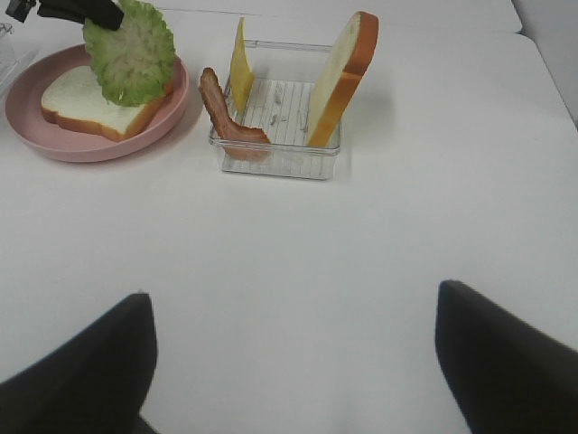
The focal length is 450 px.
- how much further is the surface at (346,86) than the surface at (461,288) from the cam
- Close to 12.4 inches.
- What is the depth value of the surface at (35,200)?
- 17.7 inches.
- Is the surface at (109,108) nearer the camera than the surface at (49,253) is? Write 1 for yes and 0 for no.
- 0
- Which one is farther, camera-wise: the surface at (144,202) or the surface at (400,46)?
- The surface at (400,46) lies farther out.
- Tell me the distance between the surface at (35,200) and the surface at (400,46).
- That's roughly 19.3 inches.
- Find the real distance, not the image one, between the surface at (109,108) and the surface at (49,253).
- I get 6.9 inches.
